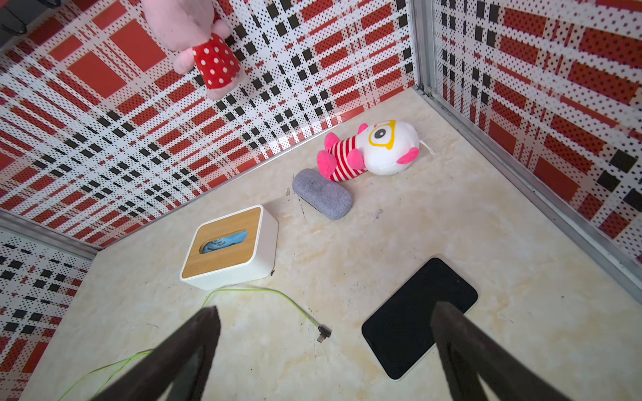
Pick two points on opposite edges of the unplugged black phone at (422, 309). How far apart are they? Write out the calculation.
Real span ~ 14.5 cm
Edges: (376, 356), (457, 274)
Span in pixels = sqrt((457 - 376)**2 + (356 - 274)**2) = 115 px
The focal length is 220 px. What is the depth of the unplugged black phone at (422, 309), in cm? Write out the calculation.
Distance = focal length * real span / span in pixels = 220 * 14.5 / 115 = 27.7 cm
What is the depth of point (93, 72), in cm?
47.7
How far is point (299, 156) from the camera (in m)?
0.609
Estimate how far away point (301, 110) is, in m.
0.623
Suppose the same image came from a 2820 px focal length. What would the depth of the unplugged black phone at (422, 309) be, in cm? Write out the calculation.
Distance = focal length * real span / span in pixels = 2820 * 14.5 / 115 = 355.6 cm
